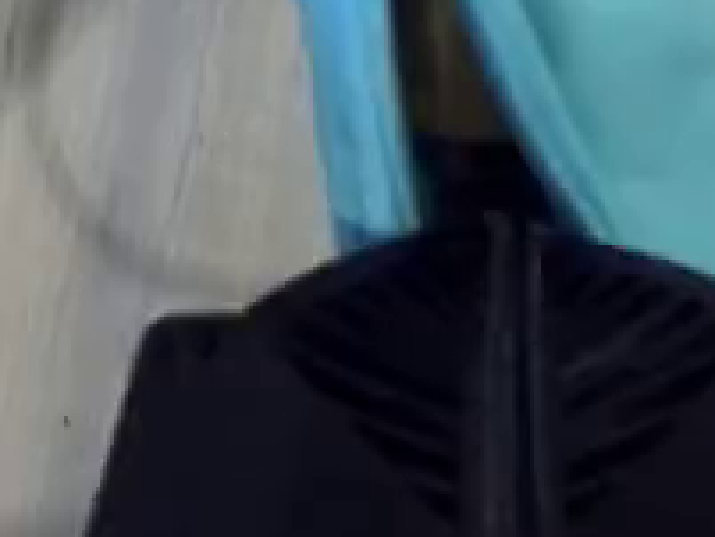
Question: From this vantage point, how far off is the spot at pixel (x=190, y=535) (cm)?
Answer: About 12.8 cm from the camera.

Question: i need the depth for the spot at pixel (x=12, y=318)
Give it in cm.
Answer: Roughly 32.8 cm.

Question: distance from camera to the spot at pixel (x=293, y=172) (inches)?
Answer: Close to 11.7 in.

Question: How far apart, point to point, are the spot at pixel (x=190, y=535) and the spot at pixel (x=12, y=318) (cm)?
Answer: That's roughly 21.1 cm.

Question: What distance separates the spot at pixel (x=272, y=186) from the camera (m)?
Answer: I'd estimate 0.300 m.

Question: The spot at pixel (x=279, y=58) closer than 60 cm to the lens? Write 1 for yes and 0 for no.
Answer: 1

